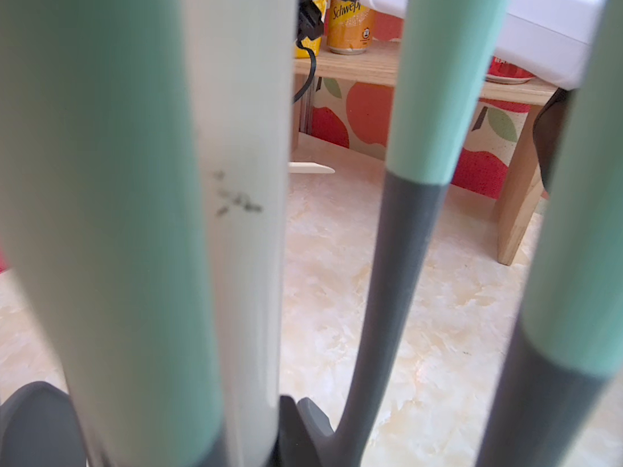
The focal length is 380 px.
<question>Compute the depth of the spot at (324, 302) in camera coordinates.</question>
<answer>The spot at (324, 302) sits about 47.5 centimeters away.</answer>
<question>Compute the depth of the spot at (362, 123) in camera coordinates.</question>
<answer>The spot at (362, 123) sits about 86.1 centimeters away.</answer>
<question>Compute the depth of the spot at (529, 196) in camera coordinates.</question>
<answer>The spot at (529, 196) sits about 51.0 centimeters away.</answer>
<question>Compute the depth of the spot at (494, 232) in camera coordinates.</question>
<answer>The spot at (494, 232) sits about 62.8 centimeters away.</answer>
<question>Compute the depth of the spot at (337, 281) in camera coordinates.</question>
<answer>The spot at (337, 281) sits about 50.5 centimeters away.</answer>
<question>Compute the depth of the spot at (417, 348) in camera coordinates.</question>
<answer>The spot at (417, 348) sits about 44.1 centimeters away.</answer>
